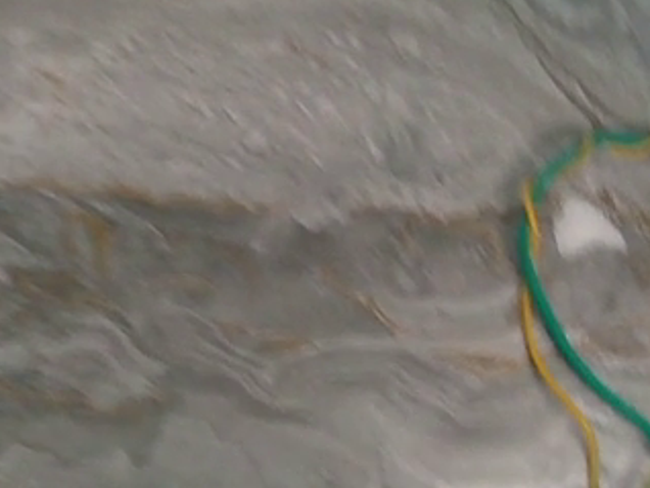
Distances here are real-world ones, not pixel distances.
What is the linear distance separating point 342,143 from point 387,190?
0.018 m

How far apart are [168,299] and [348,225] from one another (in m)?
0.050

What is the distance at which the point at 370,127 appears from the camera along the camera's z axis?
0.225 metres

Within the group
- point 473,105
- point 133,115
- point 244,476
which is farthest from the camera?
point 473,105

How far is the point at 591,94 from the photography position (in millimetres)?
243

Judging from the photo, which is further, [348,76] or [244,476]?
[348,76]

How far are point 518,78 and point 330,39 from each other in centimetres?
5.9

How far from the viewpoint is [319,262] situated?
8.27 inches

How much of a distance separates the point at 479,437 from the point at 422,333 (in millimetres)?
29

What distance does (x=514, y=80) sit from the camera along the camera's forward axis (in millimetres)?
239

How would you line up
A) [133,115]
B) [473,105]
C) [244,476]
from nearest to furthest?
[244,476] → [133,115] → [473,105]

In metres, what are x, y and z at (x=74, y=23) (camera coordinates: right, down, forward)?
(-0.069, -0.061, 0.219)

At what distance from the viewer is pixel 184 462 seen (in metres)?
0.189

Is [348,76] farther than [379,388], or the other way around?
[348,76]

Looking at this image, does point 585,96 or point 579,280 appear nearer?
point 579,280

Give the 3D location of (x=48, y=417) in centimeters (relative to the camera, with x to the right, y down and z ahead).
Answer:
(-6.3, 3.9, 18.7)

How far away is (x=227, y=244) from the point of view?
0.207 meters

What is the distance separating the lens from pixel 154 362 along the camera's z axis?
195 millimetres

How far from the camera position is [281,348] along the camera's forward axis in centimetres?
20.1

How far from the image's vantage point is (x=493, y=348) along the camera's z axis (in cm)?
21.1

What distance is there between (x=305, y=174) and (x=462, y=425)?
3.02 inches

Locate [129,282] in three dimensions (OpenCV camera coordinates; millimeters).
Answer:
(-48, 9, 199)
